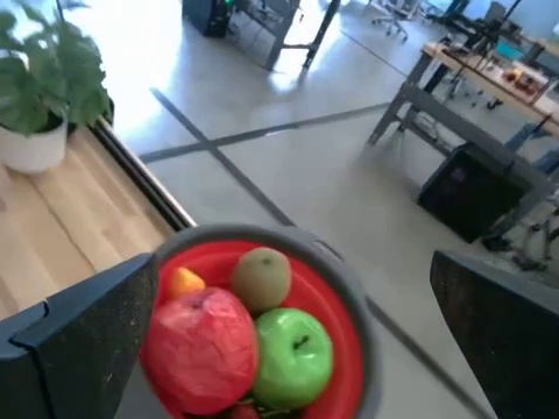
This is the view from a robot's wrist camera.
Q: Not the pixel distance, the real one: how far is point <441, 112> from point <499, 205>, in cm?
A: 74.1
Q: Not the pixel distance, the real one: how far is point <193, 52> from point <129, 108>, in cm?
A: 111.9
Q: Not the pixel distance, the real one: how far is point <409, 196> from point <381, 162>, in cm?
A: 35.7
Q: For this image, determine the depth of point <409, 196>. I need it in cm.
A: 269.0
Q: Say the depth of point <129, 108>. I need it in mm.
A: 2196
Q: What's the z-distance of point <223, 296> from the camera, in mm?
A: 257
